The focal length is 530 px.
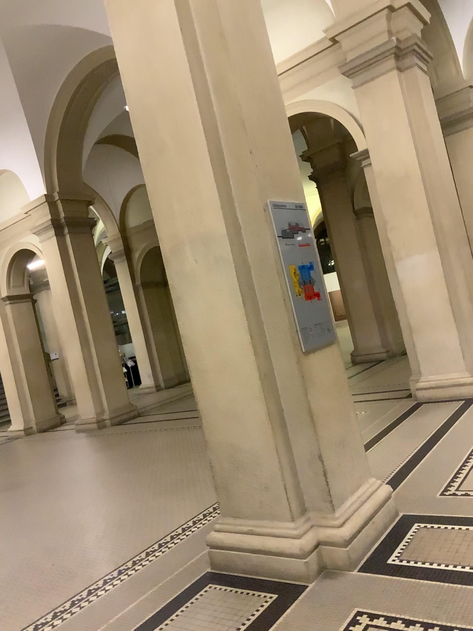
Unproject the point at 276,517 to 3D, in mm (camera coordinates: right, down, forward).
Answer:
(232, 1195, 3004)

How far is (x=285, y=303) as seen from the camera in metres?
3.02

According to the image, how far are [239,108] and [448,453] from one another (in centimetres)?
308

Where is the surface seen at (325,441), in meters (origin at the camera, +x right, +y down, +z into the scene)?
(0.51, 0.75, 2.99)

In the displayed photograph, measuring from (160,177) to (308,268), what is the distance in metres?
1.06

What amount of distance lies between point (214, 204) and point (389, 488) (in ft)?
7.50

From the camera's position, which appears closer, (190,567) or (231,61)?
(231,61)

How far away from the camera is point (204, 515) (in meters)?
4.05

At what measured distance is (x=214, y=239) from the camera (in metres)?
3.02

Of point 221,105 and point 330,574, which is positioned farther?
point 221,105

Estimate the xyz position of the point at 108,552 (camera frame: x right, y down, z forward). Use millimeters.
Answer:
(-912, 1749, 3775)

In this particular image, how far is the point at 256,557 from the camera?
2.98m

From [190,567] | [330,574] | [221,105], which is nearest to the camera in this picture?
[330,574]

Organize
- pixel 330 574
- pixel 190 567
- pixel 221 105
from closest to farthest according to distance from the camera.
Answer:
pixel 330 574, pixel 221 105, pixel 190 567

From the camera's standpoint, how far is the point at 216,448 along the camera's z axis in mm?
3203

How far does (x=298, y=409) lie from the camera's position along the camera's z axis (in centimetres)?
297

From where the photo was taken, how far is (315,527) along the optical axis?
2934 millimetres

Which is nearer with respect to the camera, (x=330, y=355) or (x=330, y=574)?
(x=330, y=574)

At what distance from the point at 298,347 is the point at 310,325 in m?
0.18

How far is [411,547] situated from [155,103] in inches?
115

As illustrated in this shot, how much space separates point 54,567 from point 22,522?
1.27 metres

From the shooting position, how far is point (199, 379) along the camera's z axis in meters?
3.22

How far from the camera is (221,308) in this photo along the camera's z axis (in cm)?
304
